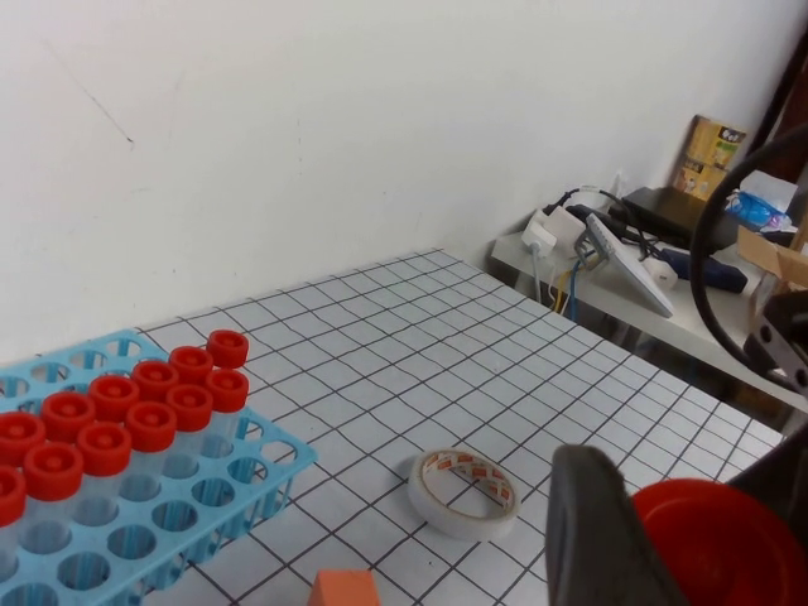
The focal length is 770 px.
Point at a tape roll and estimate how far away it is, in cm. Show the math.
Position in the image: (463, 494)
Edges: (410, 472), (514, 517)
Size in pixels = √((514 - 410)² + (517 - 472)²) = 113 px
True size ≈ 8.2 cm
Depth = focal length · true size / size in pixels = 770 · 8.2 / 113 = 55.9 cm
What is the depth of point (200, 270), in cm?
70.6
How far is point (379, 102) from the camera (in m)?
0.80
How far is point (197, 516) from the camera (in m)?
0.44
